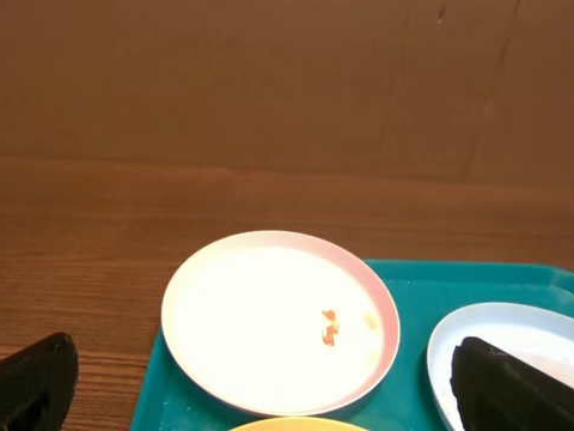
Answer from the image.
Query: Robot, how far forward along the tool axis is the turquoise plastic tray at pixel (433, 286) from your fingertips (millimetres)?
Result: Approximately 245 mm.
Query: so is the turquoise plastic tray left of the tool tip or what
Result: no
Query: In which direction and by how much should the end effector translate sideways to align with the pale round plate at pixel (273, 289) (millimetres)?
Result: 7 mm to the right, more or less.
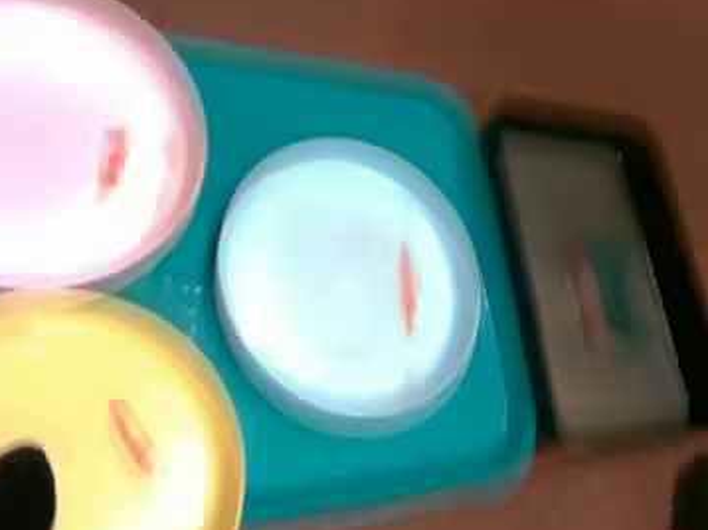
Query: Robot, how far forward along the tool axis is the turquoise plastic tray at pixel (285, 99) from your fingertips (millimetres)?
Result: Approximately 392 mm.
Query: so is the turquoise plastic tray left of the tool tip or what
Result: yes
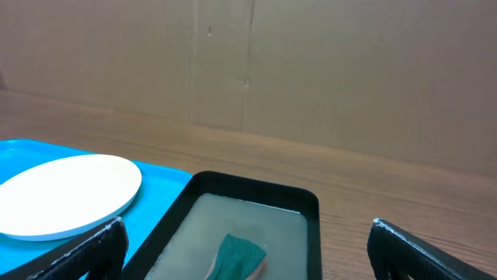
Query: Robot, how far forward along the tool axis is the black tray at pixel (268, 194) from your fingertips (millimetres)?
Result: Approximately 244 mm.
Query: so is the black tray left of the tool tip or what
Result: no
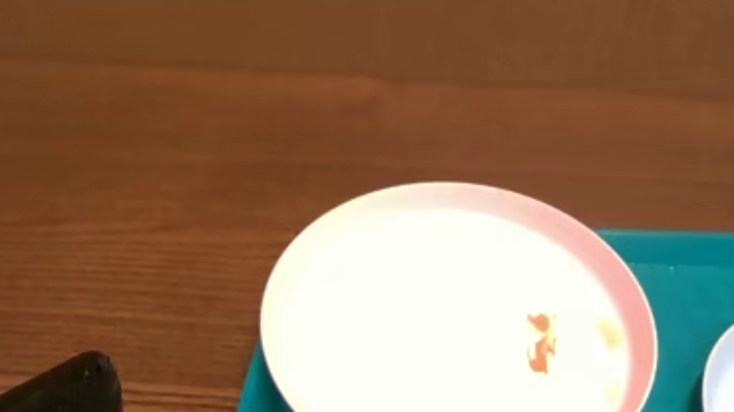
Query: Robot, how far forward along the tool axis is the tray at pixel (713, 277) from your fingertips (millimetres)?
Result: Approximately 243 mm.
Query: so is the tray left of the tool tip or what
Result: no
